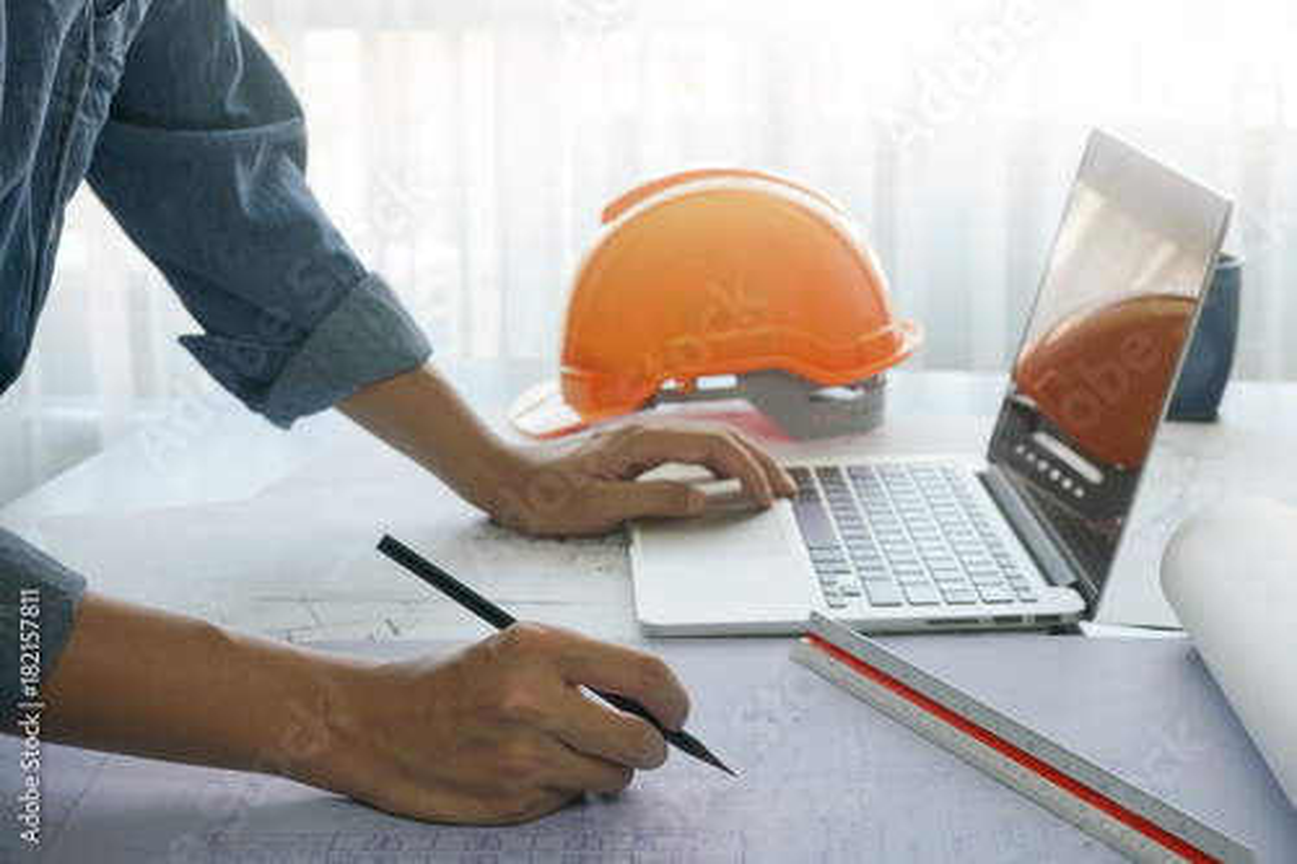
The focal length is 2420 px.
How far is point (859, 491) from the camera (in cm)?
132.4
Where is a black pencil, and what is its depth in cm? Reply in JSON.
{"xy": [507, 621], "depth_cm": 107.8}
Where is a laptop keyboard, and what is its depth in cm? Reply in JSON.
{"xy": [904, 538], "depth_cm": 124.1}
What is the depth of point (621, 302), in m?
1.43
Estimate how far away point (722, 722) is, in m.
1.06
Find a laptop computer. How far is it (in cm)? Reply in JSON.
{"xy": [1005, 494], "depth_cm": 130.0}
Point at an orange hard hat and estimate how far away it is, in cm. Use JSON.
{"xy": [719, 304], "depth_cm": 142.1}
